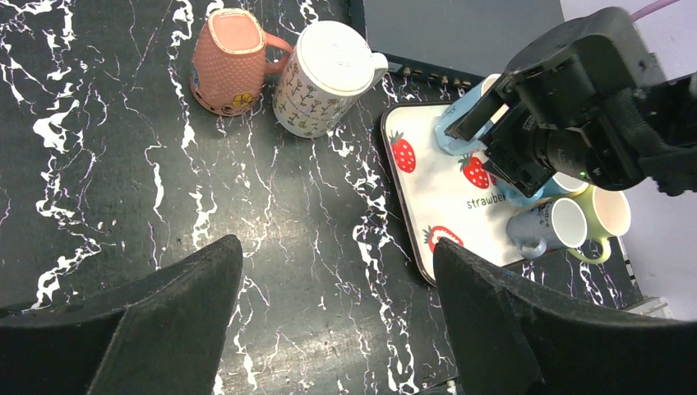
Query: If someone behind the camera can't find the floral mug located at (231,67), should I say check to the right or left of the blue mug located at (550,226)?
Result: Left
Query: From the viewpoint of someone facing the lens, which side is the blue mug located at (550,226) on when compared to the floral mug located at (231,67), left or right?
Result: Left
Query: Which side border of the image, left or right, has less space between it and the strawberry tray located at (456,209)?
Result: Right
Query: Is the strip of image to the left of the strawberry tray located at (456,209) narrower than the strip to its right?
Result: No
